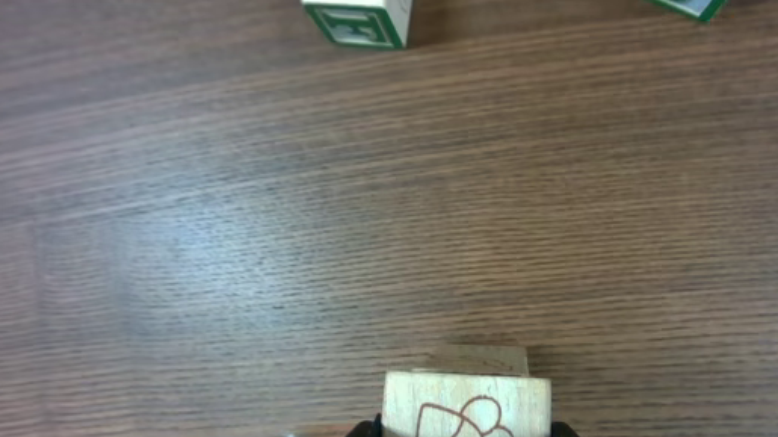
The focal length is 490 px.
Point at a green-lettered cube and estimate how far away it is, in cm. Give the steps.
Position in the image: (363, 18)
Edge pixels: (316, 21), (408, 21)
Apparent size = 408 − 316 = 92 px
Actual size ≈ 3.3 cm
Depth = focal length × actual size / apparent size = 490 × 3.3 / 92 = 17.6 cm
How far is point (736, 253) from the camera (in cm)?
17.5
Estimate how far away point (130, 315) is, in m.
0.198
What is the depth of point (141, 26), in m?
0.205
